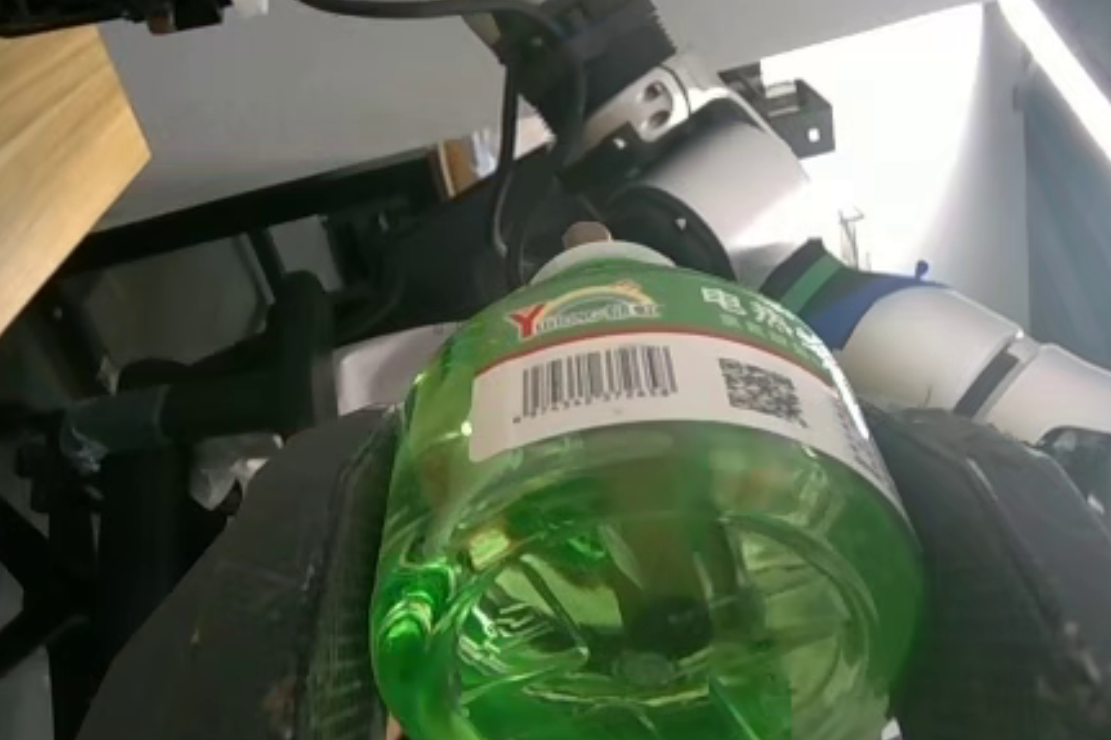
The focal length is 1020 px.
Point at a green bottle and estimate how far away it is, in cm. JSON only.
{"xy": [650, 576], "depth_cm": 7.5}
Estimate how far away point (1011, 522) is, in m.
0.069
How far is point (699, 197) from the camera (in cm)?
34.4
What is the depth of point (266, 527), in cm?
7.4
